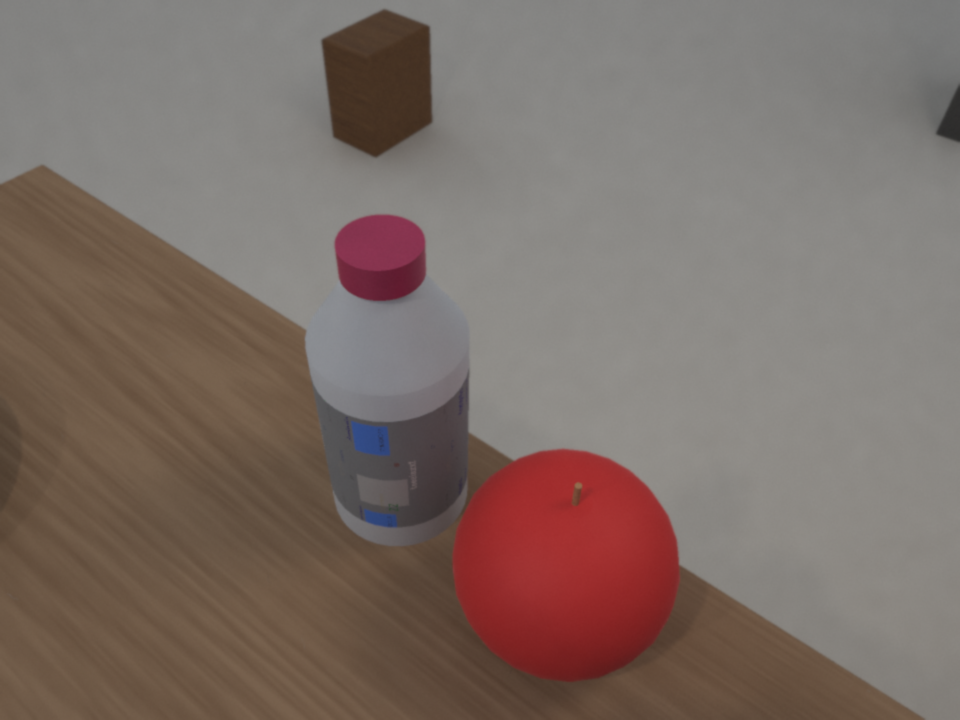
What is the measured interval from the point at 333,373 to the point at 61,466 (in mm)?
176

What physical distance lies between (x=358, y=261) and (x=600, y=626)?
14.2 cm

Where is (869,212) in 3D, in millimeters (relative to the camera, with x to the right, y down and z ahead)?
(900, -341, 1902)

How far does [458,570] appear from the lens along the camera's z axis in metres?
0.29

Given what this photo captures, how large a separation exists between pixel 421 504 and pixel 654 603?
0.10 meters

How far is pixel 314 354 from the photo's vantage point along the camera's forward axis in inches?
11.50

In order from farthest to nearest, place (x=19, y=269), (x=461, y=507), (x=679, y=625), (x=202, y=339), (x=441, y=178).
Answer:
1. (x=441, y=178)
2. (x=19, y=269)
3. (x=202, y=339)
4. (x=461, y=507)
5. (x=679, y=625)

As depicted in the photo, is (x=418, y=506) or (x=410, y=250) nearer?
(x=410, y=250)

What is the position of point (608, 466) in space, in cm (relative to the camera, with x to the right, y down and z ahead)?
(4.7, 3.9, 29.8)

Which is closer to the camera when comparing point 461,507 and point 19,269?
point 461,507

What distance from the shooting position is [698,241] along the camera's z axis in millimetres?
1815

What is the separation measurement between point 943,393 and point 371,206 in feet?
4.04

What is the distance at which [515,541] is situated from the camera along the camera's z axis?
27.5 cm

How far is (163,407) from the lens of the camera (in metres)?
0.41

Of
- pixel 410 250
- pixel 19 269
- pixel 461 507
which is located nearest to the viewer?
pixel 410 250

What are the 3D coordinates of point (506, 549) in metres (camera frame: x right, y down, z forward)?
(0.009, 0.063, 0.275)

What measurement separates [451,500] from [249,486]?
0.316 ft

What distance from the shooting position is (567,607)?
0.876ft

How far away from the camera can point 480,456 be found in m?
0.39

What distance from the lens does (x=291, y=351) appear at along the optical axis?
0.43 m

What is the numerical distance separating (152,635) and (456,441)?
0.467ft

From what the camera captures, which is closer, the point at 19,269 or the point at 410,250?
the point at 410,250

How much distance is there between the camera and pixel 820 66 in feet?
7.85
